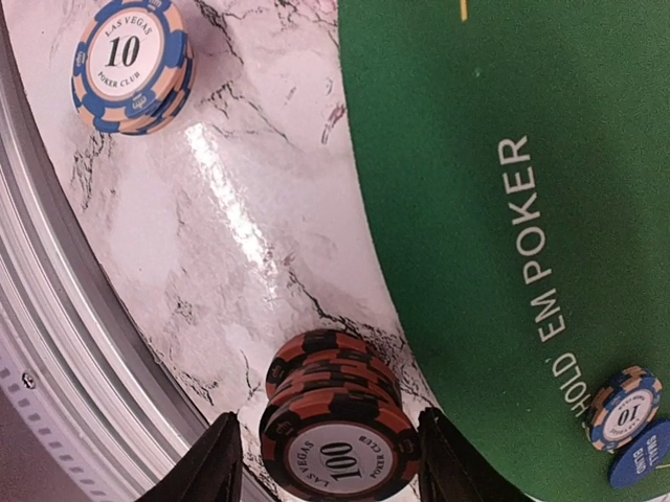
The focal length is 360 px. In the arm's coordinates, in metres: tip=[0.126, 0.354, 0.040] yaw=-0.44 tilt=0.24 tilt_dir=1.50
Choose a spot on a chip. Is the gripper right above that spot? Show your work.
Chip: at (624, 405)
Where the gripper would land: (330, 430)
Error right in the image ≈ 0.120 m
Error up in the image ≈ -0.016 m (measured parallel to the ground, though from here the point appears above the landing spot)
Image right, in the arm's axes = (cos(yaw), sin(yaw)) = (cos(-0.44), sin(-0.44)) = (0.905, -0.426)
Image up, in the arm's axes = (-sin(yaw), cos(yaw)) = (0.426, 0.905)
Move = error right × image right + error up × image up = 0.120 × (0.905, -0.426) + (-0.016) × (0.426, 0.905) = (0.102, -0.066) m
Target = tip + move = (0.126, 0.354) + (0.102, -0.066) = (0.228, 0.288) m
Length of the move = √(0.102² + (-0.066)²) = 0.121 m
Lined up (within 0.02 m)? 0.121 ≥ 0.02, so no
